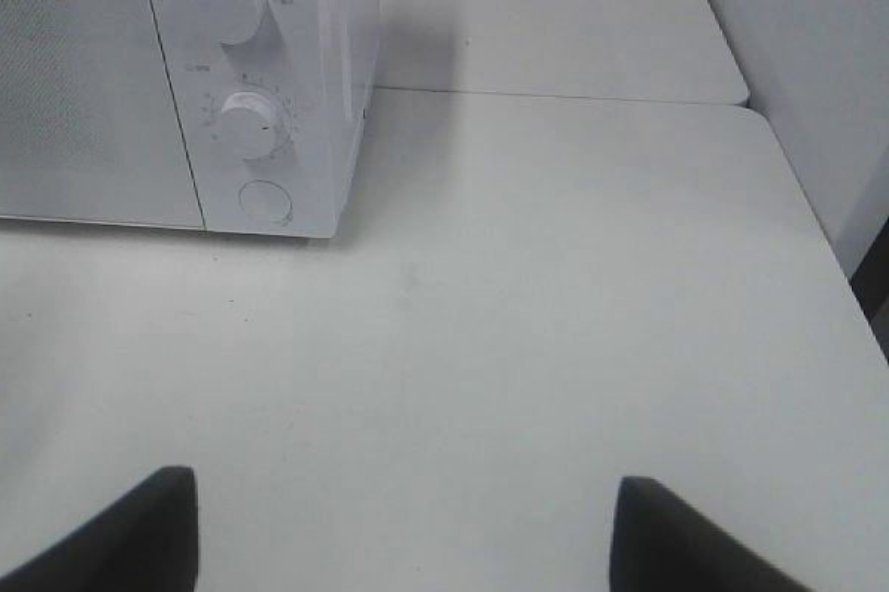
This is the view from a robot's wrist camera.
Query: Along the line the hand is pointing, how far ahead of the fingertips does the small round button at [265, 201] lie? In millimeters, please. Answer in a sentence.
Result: The small round button at [265, 201] lies ahead of the gripper tips, along the gripper axis, by 393 mm.
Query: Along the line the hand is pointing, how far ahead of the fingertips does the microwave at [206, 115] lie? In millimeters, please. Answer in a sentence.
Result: The microwave at [206, 115] lies ahead of the gripper tips, along the gripper axis, by 368 mm.
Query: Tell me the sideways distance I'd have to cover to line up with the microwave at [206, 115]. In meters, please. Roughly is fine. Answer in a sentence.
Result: Compared with the fingertips, the microwave at [206, 115] sits off to the side by 0.12 m to the left.
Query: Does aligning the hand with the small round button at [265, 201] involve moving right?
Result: no
